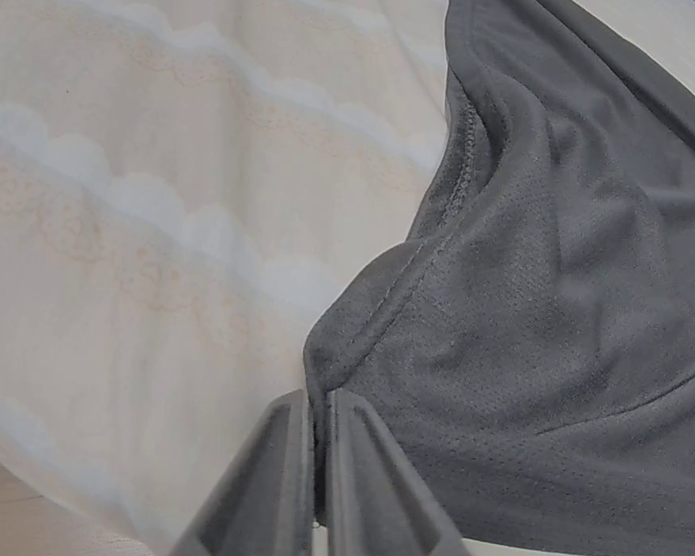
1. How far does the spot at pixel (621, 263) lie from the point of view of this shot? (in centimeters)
15 centimeters.
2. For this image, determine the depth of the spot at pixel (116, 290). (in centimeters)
10 centimeters.
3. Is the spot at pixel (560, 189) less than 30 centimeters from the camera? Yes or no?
Yes.
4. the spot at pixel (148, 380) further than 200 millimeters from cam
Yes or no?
No.
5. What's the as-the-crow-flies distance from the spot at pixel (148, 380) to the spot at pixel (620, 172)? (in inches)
8 inches.
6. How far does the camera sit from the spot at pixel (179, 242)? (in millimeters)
111 millimeters.
